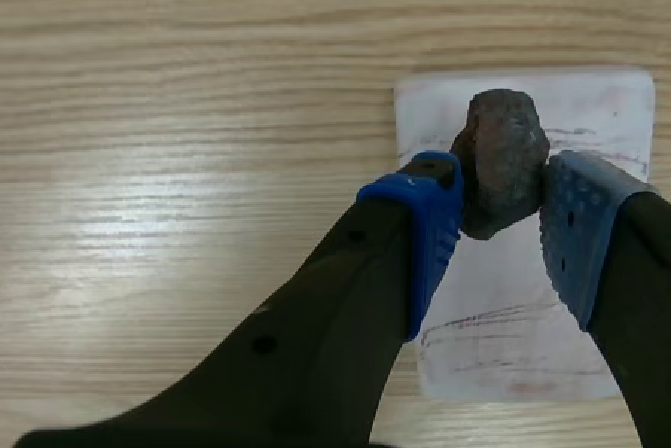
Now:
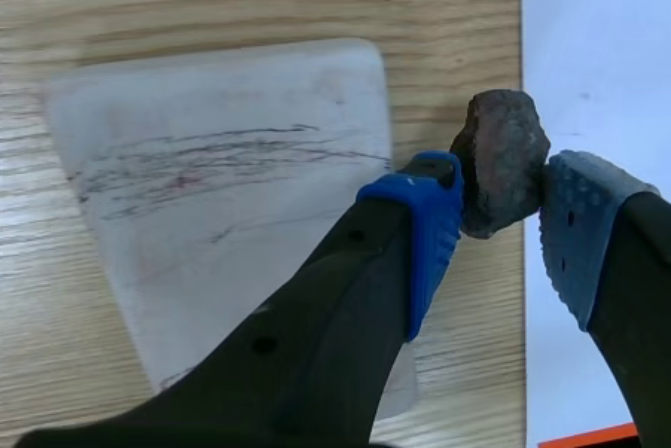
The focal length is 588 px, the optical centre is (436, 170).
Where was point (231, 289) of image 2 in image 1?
[491, 262]
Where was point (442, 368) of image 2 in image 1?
hidden
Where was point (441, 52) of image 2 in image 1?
out of view
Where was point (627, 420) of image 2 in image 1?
out of view
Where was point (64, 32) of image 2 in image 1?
[411, 46]
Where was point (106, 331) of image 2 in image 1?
hidden
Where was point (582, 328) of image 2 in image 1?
on the gripper
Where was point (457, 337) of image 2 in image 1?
hidden
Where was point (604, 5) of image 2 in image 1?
out of view
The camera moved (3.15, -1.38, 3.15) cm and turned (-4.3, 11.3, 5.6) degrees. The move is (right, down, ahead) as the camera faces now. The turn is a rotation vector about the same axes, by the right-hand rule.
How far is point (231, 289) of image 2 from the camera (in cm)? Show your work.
Same point in image 1: (491, 262)
Lens distortion: small
Corrected for the turn = (491, 262) rotated by (4.3, -11.3, -5.6) degrees = (381, 217)
Parallax in x = 381 - 231 = 150 px
Pixels from centre = 381 - 436 = -55 px
Depth = (focal length · move right - pixels from centre · move ahead) / parallax = (588 · 3.15 - (-55) · 3.15) / 150 = (1852.2 - (-173.25)) / 150 = 2025.45 / 150 = 13.5 cm
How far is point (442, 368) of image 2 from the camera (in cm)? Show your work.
Same point in image 1: hidden, so can't triangulate
Depth by eye ≈ 16.7 cm
